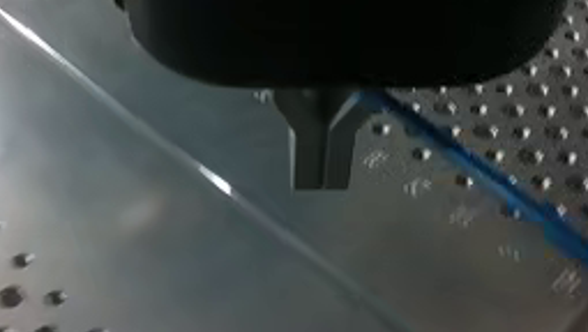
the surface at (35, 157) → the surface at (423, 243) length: 14.6 cm.
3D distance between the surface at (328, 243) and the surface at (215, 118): 7.6 cm.
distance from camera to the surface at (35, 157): 26.2 cm.
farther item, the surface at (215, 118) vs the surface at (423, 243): The surface at (215, 118).
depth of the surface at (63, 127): 27.5 cm.
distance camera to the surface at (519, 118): 29.4 cm.
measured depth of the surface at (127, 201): 24.9 cm.
